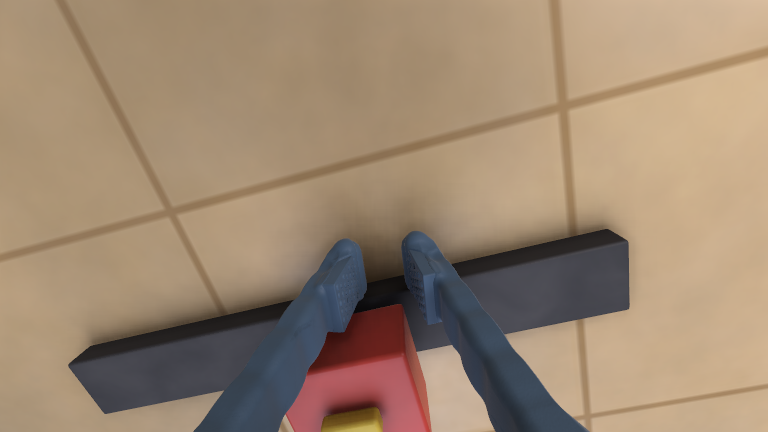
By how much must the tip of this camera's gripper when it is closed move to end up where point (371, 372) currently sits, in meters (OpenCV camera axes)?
(-0.005, 0.039, -0.043)

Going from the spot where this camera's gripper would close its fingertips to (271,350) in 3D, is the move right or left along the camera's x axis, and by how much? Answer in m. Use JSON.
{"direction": "left", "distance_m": 0.036}

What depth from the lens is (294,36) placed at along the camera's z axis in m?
0.15

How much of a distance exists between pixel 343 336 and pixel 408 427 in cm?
4.9

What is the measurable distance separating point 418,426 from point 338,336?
0.05 m

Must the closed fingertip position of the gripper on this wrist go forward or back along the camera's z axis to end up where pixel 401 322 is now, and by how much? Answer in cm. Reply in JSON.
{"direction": "back", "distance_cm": 2.8}

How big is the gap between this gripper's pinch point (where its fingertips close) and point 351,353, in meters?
0.05

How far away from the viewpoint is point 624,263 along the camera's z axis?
172 mm

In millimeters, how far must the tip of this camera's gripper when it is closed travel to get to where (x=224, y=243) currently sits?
97

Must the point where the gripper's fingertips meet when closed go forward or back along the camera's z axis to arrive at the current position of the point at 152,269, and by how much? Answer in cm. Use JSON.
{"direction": "forward", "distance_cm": 2.4}

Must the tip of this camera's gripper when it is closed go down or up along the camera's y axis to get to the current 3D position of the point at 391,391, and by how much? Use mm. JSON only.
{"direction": "down", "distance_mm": 49}

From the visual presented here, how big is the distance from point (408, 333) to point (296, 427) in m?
0.06

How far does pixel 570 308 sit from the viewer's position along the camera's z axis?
18.2 centimetres

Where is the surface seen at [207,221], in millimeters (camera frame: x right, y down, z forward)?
(-102, 3, 187)

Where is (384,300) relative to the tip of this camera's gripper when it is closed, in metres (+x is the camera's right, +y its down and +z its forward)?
(0.000, 0.023, 0.007)

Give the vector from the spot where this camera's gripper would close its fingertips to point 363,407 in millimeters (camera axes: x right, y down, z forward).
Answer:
(-9, 57, -36)

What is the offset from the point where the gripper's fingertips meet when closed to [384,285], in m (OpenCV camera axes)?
(0.000, 0.016, 0.015)

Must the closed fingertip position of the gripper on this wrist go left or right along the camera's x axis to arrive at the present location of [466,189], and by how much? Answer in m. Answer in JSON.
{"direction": "right", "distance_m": 0.046}

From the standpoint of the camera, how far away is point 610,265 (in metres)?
0.17

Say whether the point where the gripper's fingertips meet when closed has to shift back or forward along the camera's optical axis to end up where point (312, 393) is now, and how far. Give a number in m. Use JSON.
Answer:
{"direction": "back", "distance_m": 0.038}
